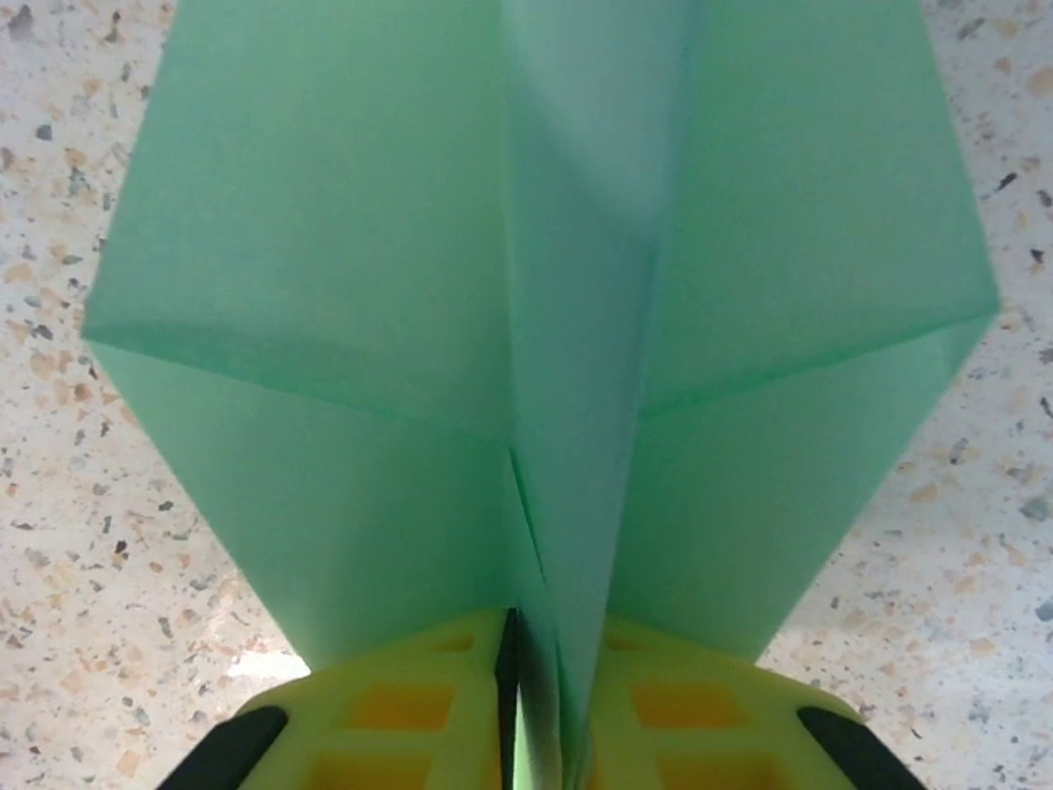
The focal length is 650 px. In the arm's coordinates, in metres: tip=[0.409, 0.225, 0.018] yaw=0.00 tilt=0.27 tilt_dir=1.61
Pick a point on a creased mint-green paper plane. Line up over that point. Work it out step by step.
Creased mint-green paper plane: pixel (412, 329)
Spot straight below the gripper: (538, 640)
Gap right in the picture ≈ -0.017 m
Gap up in the picture ≈ 0.045 m
Picture right, in the arm's axes = (cos(yaw), sin(yaw)) = (cos(0.00), sin(0.00)) = (1.000, 0.000)
Picture up, in the arm's axes = (-sin(yaw), cos(yaw)) = (0.000, 1.000)
Move = gap right × picture right + gap up × picture up = -0.017 × (1.000, 0.000) + 0.045 × (0.000, 1.000) = (-0.017, 0.045) m
Goal = tip + move = (0.409, 0.225) + (-0.017, 0.045) = (0.392, 0.270) m
Length of the move = √((-0.017)² + 0.045²) = 0.048 m
Lined up before the move (within 0.02 m)? 0.048 ≥ 0.02, so no
